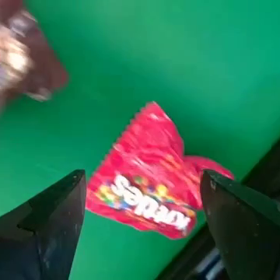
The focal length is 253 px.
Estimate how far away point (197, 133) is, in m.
0.152
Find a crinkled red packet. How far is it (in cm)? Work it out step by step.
Location: (145, 185)
Edges: (112, 148), (196, 215)
Apparent size = √((196 - 112)² + (215 - 148)²) = 107 px
Physical size ≈ 6.4 cm
Distance from the camera = focal length × physical size / apparent size = 253 × 6.4 / 107 = 15.1 cm
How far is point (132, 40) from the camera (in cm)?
12.3
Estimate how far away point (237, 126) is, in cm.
15.6
